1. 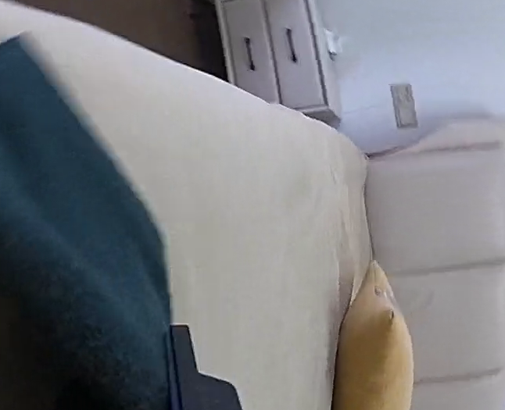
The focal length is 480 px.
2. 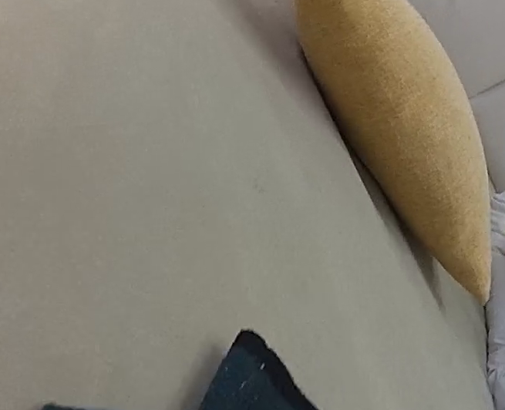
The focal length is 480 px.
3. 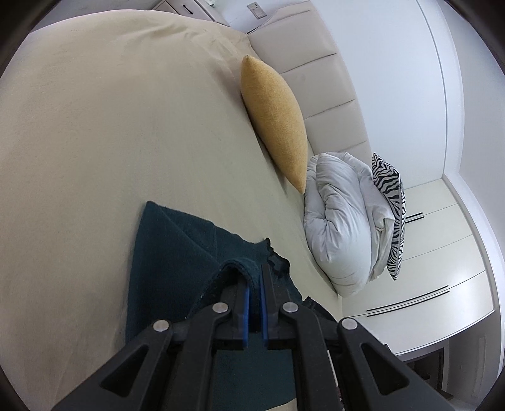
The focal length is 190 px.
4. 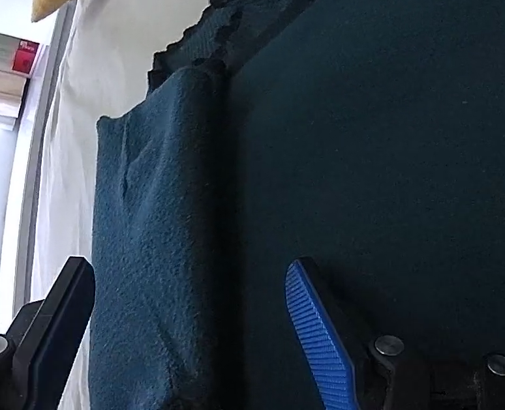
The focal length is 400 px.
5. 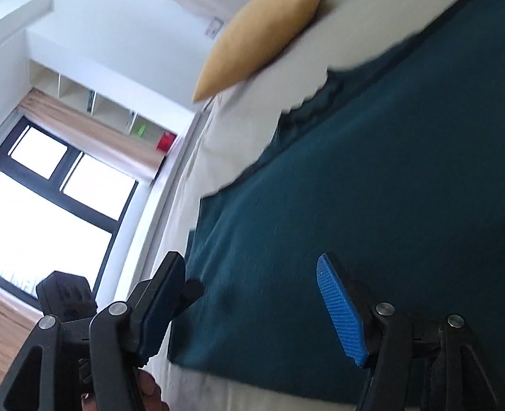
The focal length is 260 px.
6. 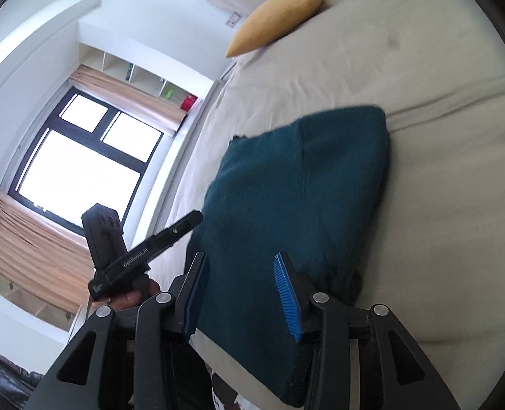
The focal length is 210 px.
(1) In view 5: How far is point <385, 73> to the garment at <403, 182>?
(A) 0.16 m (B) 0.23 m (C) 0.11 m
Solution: C
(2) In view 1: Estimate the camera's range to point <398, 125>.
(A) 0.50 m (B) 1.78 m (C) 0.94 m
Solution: B
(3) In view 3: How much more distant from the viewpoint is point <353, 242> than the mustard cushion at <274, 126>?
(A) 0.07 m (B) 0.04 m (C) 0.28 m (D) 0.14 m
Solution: D
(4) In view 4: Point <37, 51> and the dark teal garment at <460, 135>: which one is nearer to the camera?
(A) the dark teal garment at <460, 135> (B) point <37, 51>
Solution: A
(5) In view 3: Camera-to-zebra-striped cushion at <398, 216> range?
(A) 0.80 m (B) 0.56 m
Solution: B
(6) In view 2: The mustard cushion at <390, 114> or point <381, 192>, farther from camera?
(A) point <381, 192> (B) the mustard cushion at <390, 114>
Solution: A
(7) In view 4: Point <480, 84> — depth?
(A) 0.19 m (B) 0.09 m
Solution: B
